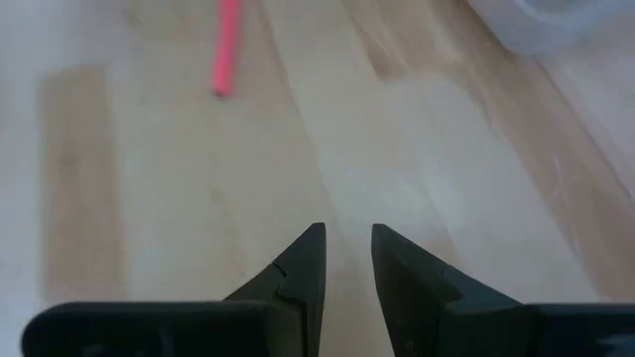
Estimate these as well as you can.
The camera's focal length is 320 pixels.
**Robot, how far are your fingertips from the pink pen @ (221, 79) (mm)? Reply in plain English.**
The pink pen @ (221, 79) lies roughly 113mm from the fingertips.

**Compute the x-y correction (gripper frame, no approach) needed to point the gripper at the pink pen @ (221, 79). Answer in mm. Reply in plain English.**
Aligning the claw with the pink pen @ (221, 79) in the end effector's frame takes 62mm to the left and 46mm up.

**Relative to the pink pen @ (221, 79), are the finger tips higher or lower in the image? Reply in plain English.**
In the image, the finger tips appear lower than the pink pen @ (221, 79).

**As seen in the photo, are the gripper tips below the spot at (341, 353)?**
No.

